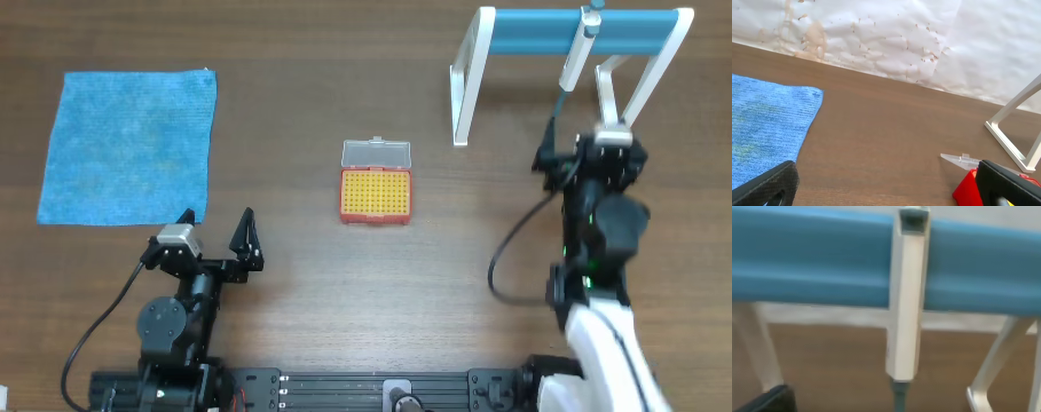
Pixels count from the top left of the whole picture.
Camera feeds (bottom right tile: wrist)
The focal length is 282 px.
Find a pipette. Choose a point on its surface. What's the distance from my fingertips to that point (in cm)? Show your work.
Where the fingertips would meet: pixel (920, 389), depth ~ 9.9 cm
Pipette: pixel (907, 293), depth ~ 21.3 cm
Ahead = object depth - fingertip depth = 21.3 - 9.9 = 11.4 cm
Right of the fingertips ~ -0.9 cm
Down from the fingertips ~ -3.8 cm
Total distance = sqrt(ahead**2 + right**2 + down**2) = sqrt(11.4**2 + (-0.9)**2 + (-3.8)**2) = 12.1 cm
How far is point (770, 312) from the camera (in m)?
0.517
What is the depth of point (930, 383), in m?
0.447
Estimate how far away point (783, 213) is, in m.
0.198
